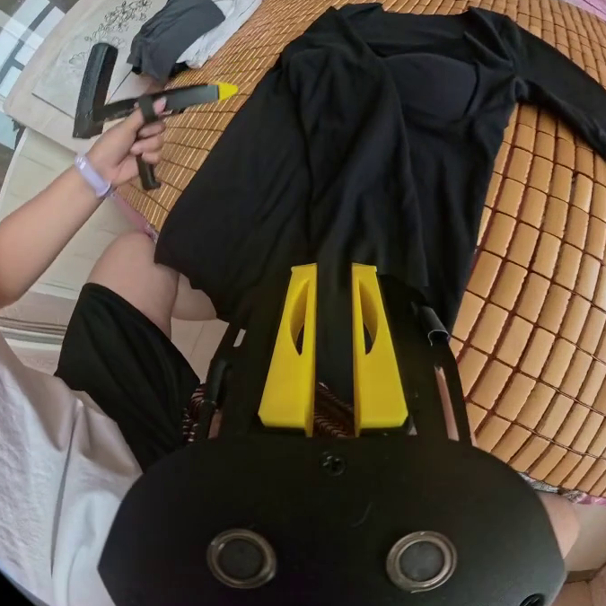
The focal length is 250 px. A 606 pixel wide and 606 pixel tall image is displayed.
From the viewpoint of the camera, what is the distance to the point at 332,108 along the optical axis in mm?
259

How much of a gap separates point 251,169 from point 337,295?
221mm

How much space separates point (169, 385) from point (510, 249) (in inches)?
19.79

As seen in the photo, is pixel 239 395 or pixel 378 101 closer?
pixel 239 395

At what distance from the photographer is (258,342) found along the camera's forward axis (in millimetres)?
83

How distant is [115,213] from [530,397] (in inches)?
66.81

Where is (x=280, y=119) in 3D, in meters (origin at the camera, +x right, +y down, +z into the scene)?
(-0.039, -0.264, 0.307)

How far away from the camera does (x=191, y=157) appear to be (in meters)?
0.411

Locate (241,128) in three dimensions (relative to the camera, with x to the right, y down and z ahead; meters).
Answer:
(-0.107, -0.273, 0.338)

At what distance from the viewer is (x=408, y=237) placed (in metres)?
0.221

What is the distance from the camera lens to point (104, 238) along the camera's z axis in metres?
1.174

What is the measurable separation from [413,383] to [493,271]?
0.195m

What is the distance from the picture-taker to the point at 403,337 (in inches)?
3.13

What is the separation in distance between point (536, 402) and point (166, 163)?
715 mm

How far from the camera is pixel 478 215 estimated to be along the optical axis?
0.628ft

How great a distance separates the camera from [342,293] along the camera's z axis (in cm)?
24.5

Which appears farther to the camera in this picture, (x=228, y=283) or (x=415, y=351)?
(x=228, y=283)

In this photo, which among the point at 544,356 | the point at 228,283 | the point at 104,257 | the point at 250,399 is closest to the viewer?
the point at 250,399

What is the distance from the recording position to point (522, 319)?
174 millimetres

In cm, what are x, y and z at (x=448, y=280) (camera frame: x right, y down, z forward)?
(13.2, -1.7, 20.5)

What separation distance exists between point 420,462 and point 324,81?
0.397m

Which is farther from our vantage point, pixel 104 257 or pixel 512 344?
pixel 104 257

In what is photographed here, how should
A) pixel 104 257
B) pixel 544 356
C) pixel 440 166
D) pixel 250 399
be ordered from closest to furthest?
1. pixel 250 399
2. pixel 544 356
3. pixel 440 166
4. pixel 104 257
